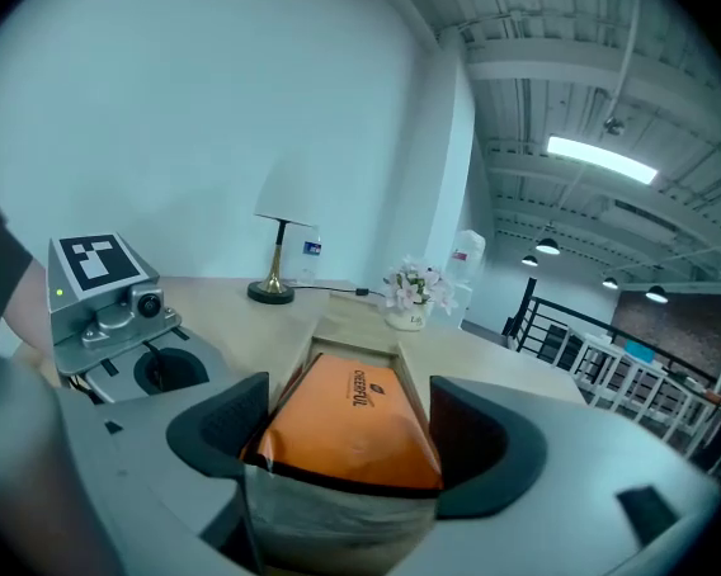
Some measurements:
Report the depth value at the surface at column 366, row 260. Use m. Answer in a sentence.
The range from the camera to the surface at column 366, row 260 is 1.066m.

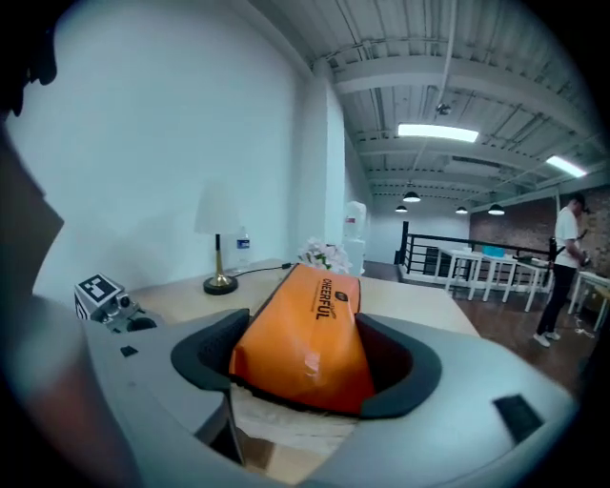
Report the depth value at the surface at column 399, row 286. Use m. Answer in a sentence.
The range from the camera to the surface at column 399, row 286 is 0.549m.

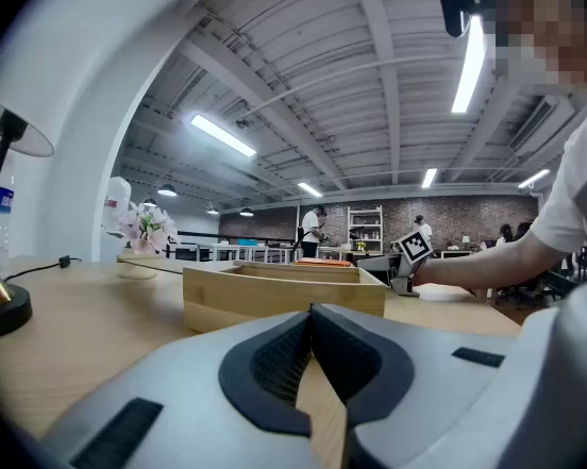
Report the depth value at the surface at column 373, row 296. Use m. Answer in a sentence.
The range from the camera to the surface at column 373, row 296 is 0.154m.

